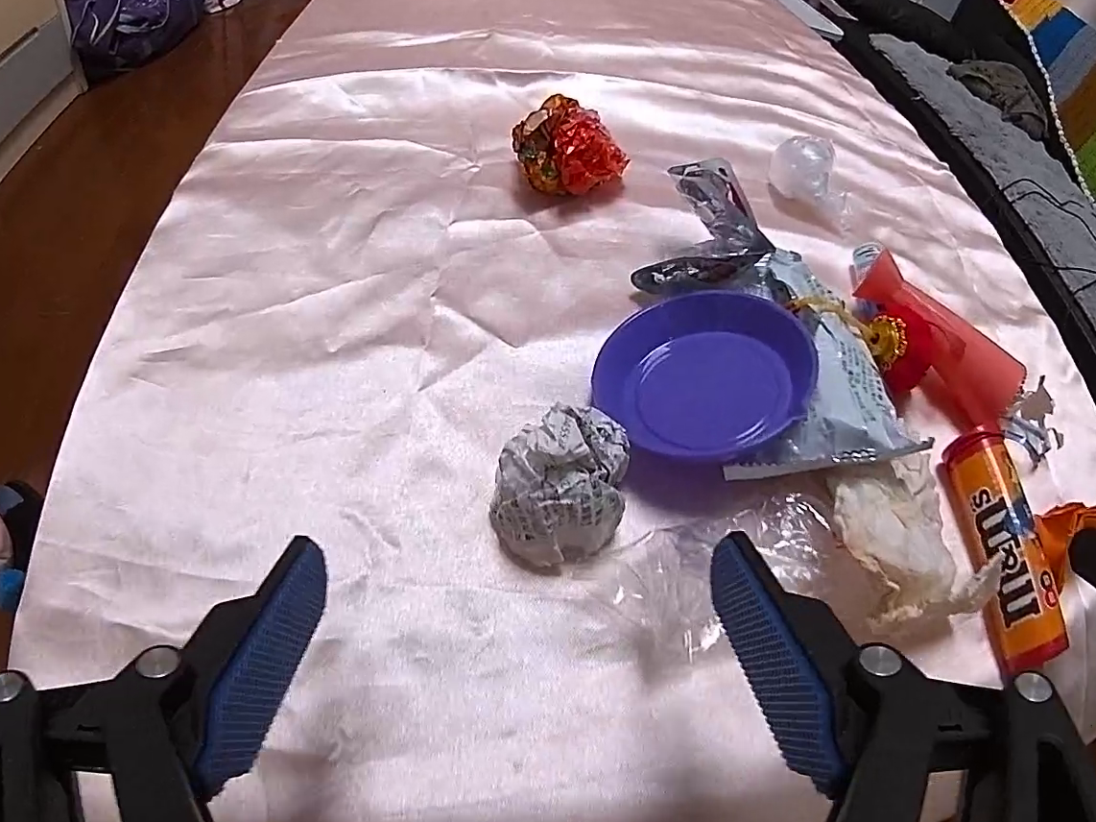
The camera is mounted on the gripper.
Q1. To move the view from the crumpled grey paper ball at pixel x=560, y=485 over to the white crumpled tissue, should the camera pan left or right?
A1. right

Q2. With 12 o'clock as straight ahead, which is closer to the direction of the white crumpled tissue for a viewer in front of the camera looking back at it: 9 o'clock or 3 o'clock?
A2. 9 o'clock

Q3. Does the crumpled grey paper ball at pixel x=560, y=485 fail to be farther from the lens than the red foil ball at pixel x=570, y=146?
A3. yes

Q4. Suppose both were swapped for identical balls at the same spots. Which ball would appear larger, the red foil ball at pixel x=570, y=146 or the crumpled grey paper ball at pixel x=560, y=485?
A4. the crumpled grey paper ball

